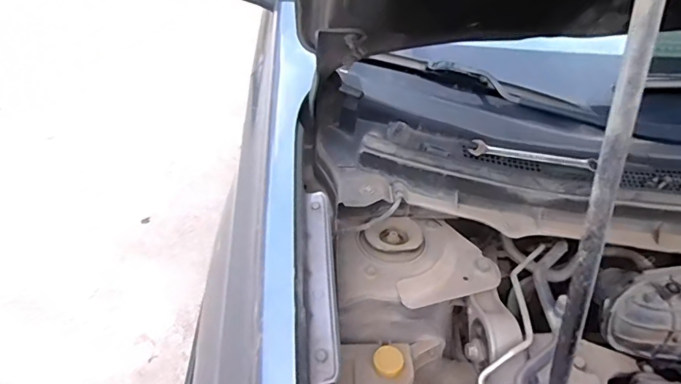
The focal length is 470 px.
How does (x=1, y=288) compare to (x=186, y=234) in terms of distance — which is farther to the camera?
(x=186, y=234)

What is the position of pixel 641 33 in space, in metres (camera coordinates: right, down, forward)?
(0.095, -0.050, 0.148)

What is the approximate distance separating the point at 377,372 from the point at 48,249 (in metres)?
1.41

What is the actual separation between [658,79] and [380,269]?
49.5cm

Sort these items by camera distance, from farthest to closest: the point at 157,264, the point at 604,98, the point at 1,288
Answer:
1. the point at 157,264
2. the point at 1,288
3. the point at 604,98

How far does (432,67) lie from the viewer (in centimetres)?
69.8

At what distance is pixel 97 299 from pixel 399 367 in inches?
47.46

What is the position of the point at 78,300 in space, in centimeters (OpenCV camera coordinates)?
(-79.8, 33.2, 142.6)

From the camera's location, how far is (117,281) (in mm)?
1510

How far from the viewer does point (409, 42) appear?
1.753ft

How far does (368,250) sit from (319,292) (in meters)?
0.17

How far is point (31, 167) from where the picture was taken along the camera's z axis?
6.182 ft

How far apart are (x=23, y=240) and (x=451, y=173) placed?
153.2 cm

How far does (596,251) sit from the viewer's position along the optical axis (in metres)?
0.17

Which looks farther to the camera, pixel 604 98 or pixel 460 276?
pixel 604 98

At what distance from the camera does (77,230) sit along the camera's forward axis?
162.2 cm

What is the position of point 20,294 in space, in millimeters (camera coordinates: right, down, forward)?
(-945, 303, 1381)

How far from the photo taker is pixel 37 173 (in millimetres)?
1837

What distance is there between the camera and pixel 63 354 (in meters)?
1.30

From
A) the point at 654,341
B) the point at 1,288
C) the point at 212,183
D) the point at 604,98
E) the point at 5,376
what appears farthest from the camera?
the point at 212,183

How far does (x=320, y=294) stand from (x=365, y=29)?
11.22 inches

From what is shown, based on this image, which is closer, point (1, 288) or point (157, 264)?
point (1, 288)

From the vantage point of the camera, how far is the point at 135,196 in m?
1.78
